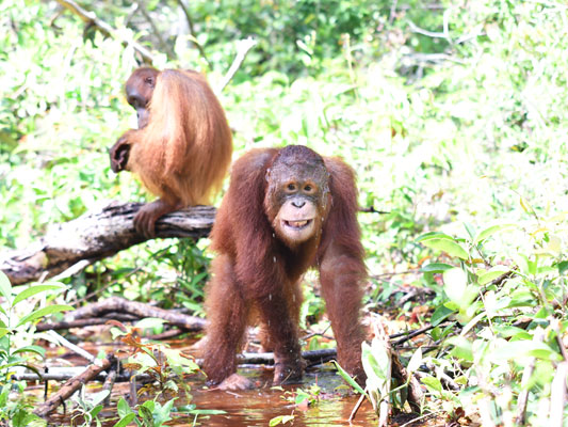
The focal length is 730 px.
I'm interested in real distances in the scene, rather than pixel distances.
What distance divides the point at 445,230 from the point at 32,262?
3117 millimetres

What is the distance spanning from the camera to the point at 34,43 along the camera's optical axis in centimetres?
672

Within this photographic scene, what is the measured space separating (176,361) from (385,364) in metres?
1.05

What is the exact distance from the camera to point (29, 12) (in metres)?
7.17

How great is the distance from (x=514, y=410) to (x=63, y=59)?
17.4 ft

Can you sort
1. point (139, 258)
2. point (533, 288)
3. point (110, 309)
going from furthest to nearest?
1. point (139, 258)
2. point (110, 309)
3. point (533, 288)

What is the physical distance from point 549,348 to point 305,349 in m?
2.66

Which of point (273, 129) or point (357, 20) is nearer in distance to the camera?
point (273, 129)

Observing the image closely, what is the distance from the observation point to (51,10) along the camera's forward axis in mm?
11037

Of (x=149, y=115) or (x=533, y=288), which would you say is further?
(x=149, y=115)

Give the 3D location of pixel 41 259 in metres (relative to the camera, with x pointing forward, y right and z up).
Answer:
(5.14, -1.71, -0.33)

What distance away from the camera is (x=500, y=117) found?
5.75 meters

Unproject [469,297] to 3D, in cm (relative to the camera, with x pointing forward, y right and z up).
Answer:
(231, 59, -26)

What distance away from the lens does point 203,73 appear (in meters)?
6.01

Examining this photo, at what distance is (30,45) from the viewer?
21.9 ft

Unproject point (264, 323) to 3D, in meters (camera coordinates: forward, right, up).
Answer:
(3.94, -0.10, -0.60)

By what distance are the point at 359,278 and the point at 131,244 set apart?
222 centimetres

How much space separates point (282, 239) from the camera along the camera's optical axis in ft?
11.9

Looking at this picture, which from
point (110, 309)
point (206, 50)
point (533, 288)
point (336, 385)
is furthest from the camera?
point (206, 50)

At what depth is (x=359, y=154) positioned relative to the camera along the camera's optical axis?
5.87 meters

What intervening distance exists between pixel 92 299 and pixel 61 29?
3.59 m

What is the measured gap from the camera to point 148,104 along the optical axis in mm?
5713

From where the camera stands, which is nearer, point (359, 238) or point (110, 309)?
point (359, 238)
